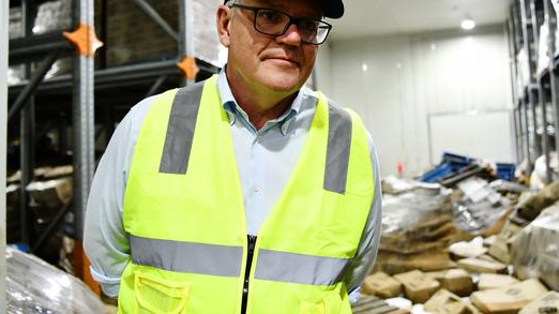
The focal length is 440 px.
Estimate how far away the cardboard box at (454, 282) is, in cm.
419.1
